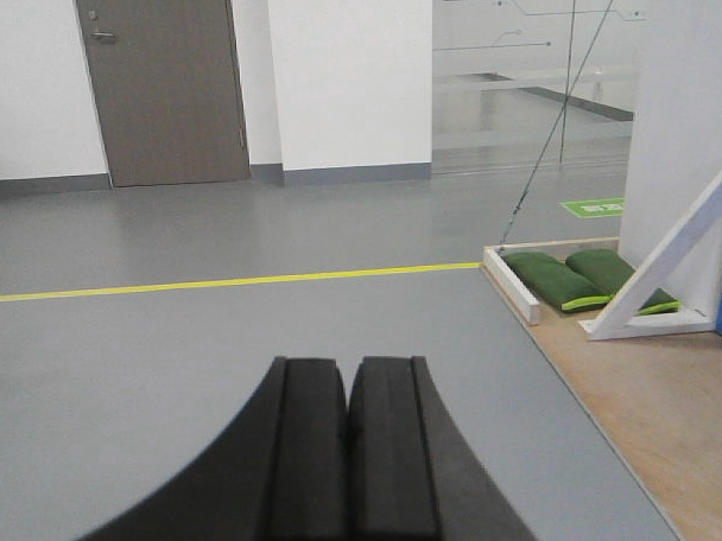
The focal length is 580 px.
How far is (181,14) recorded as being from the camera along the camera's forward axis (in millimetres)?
3500

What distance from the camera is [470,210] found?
3.127m

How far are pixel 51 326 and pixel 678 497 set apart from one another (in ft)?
6.514

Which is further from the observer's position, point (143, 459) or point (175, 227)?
point (175, 227)

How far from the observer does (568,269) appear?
2.175 meters

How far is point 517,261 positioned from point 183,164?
2.462 meters

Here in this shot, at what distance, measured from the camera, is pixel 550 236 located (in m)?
2.754

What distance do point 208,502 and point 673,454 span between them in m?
1.550

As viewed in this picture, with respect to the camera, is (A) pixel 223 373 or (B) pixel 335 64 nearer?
(A) pixel 223 373

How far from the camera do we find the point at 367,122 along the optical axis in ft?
11.868

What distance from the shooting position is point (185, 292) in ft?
7.650

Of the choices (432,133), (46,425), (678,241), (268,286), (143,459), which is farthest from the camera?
(432,133)

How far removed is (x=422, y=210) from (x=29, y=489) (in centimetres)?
225.1

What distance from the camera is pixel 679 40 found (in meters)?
1.894

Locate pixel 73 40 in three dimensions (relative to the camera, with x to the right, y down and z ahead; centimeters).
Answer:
(-173.3, -138.5, 348.8)

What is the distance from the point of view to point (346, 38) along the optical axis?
342.0 centimetres

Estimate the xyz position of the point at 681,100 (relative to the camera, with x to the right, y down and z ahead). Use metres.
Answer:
(1.034, -0.553, 1.914)

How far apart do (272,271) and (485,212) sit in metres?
1.214

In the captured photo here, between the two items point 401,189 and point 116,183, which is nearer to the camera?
point 401,189

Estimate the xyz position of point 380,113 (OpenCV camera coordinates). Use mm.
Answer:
(120, -974, 3602)

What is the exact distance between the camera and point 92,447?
1506mm

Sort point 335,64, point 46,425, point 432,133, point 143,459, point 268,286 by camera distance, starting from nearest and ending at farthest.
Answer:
point 143,459 < point 46,425 < point 268,286 < point 335,64 < point 432,133

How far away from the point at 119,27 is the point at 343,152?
5.038 ft
